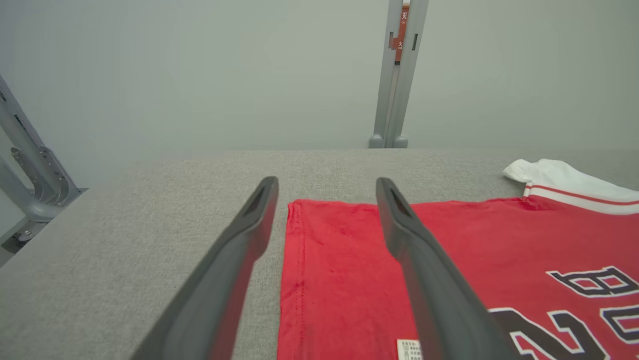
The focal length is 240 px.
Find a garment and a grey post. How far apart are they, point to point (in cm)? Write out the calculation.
Garment: pixel (340, 270), depth ≈ 20.5 cm
Grey post: pixel (397, 74), depth ≈ 60.7 cm
Offset across the image ≈ 36.8 cm
Depth offset = 60.7 - 20.5 = 40.2 cm
Total distance = sqrt(offset across the image^2 + depth offset^2) = sqrt(36.8^2 + 40.2^2) = 54.5 cm
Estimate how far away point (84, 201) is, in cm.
30.8
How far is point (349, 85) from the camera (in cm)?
62.2
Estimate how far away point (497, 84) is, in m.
0.606
